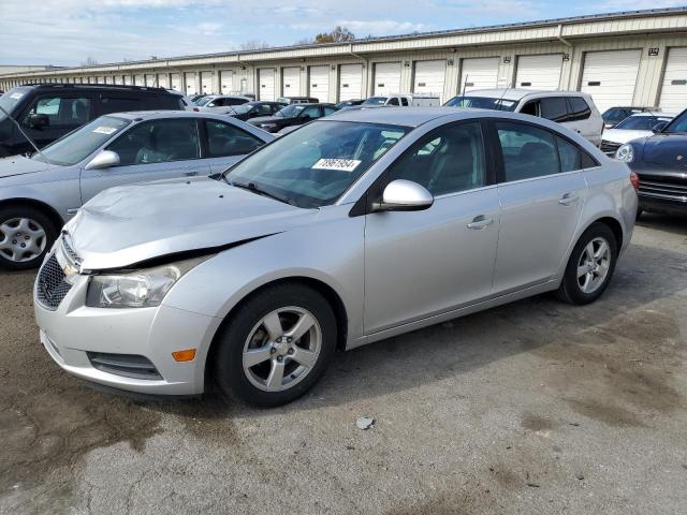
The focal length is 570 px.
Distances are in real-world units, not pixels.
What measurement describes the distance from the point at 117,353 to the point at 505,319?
295 cm

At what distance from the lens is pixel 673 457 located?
2.81 meters

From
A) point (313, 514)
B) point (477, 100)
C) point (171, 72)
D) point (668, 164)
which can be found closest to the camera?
point (313, 514)

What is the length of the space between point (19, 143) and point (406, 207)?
5986 millimetres

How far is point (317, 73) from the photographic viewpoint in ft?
116

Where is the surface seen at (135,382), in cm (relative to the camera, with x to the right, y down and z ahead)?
(-102, 61, 278)

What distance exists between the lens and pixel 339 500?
245cm

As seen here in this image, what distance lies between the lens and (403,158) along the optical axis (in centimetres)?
342

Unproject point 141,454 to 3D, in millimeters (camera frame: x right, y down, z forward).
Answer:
(-967, 941, 2707)

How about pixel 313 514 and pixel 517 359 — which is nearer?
pixel 313 514

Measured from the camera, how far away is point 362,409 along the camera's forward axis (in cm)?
315

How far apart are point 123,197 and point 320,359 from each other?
160 centimetres

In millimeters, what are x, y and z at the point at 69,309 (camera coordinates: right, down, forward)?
(-1350, 256, 2789)

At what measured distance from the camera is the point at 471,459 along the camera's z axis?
9.03ft

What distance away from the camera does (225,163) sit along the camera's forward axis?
20.3ft

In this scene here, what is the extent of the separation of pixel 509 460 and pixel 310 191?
71.8 inches

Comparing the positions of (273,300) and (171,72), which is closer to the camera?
(273,300)

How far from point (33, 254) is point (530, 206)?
4.51 metres

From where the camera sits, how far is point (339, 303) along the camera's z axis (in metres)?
3.18

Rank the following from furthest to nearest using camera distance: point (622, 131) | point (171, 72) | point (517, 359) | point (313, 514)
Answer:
point (171, 72), point (622, 131), point (517, 359), point (313, 514)

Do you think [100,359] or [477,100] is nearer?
[100,359]

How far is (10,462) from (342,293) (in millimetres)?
1785

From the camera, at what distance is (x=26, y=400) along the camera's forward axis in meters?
3.13
